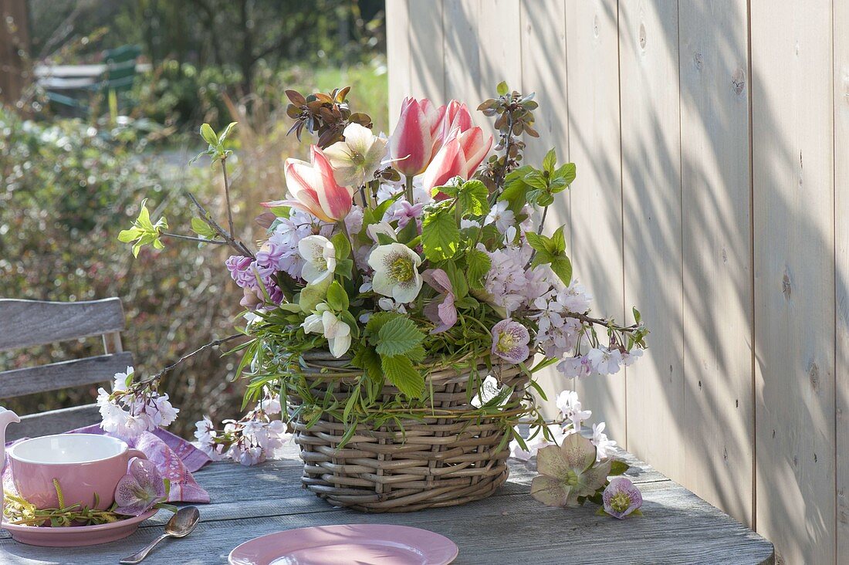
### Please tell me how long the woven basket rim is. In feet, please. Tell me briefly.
Taking its longest dimension, the woven basket rim measures about 0.6 feet.

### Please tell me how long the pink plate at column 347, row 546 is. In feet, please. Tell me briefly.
Taking its longest dimension, the pink plate at column 347, row 546 measures about 0.6 feet.

